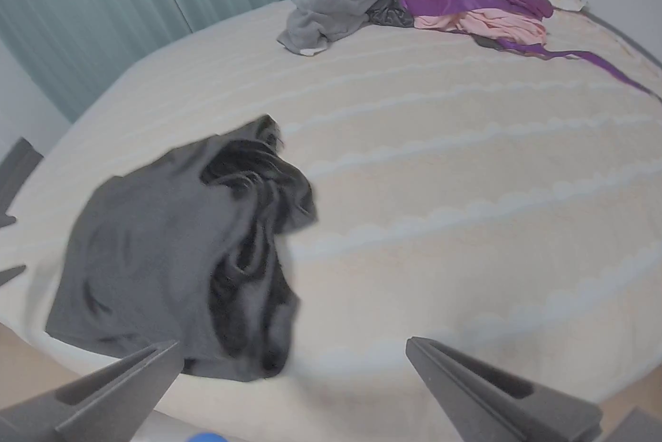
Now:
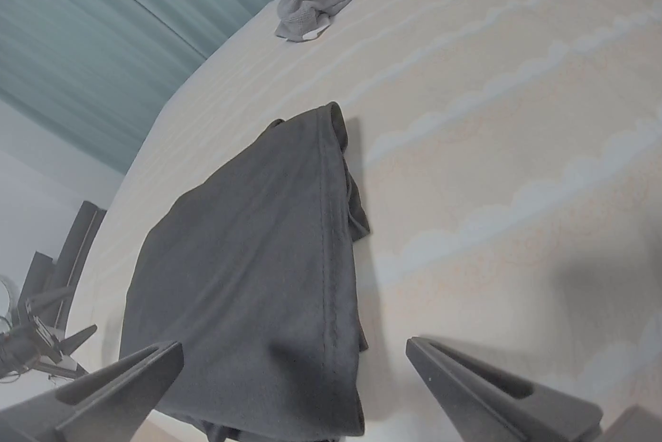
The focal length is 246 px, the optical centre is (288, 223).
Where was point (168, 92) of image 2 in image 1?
[142, 51]
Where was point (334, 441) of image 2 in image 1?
[281, 366]
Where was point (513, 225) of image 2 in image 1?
[425, 230]
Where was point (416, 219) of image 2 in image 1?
[361, 215]
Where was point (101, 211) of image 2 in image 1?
[36, 153]
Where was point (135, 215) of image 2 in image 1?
[85, 163]
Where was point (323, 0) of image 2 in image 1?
[328, 26]
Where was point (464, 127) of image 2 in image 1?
[408, 163]
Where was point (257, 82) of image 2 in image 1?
[247, 75]
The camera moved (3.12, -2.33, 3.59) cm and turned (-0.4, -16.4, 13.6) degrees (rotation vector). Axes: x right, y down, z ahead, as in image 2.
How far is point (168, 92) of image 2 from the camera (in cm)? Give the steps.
In image 1: (142, 51)
Lens distortion: too large to triangulate
Estimated depth ≈ 157.8 cm
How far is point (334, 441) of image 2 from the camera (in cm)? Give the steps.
In image 1: (281, 366)
Lens distortion: too large to triangulate
Estimated depth ≈ 8.9 cm
